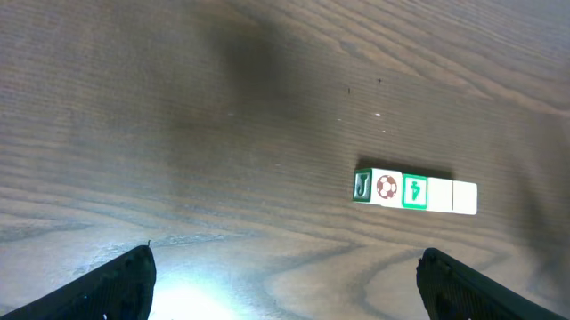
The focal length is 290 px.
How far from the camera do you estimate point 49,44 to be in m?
0.20

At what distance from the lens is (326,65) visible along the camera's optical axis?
0.27m

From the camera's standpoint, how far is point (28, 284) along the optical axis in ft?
0.62

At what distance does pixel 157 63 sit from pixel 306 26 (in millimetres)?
139

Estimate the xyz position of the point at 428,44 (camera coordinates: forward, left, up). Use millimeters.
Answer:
(317, -157, 128)

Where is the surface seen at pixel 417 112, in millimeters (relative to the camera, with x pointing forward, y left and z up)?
(304, -137, 51)

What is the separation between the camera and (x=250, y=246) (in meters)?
0.24

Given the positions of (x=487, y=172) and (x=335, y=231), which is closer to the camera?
(x=335, y=231)

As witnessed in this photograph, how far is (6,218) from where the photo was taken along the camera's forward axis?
0.19 meters

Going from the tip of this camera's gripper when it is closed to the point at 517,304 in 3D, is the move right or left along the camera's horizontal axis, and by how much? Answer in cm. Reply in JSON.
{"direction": "right", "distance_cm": 4.9}

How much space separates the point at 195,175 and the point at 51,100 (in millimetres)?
112

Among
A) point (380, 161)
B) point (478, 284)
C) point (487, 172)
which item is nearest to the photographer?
point (478, 284)

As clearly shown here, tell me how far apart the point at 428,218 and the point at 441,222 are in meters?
0.02

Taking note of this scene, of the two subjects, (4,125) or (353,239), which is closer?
(4,125)

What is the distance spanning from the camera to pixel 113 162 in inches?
8.29

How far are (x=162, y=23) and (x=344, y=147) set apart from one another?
187 mm

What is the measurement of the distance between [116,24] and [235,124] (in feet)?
0.39

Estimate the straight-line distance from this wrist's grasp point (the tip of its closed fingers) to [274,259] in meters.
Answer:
0.15

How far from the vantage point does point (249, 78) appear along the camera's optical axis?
0.25m

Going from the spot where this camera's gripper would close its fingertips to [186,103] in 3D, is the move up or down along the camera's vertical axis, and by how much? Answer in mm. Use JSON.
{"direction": "up", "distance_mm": 80}

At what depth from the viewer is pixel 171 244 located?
0.715 ft

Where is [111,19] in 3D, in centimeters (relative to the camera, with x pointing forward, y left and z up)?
(21.9, 13.4, 10.9)

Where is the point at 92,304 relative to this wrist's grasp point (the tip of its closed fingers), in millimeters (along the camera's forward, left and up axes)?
(-29, 44, 0)

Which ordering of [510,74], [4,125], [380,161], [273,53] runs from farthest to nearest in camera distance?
[510,74], [380,161], [273,53], [4,125]

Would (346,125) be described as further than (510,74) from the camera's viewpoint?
No

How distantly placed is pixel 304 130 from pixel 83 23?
0.19 metres

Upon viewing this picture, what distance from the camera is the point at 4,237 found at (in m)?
0.19
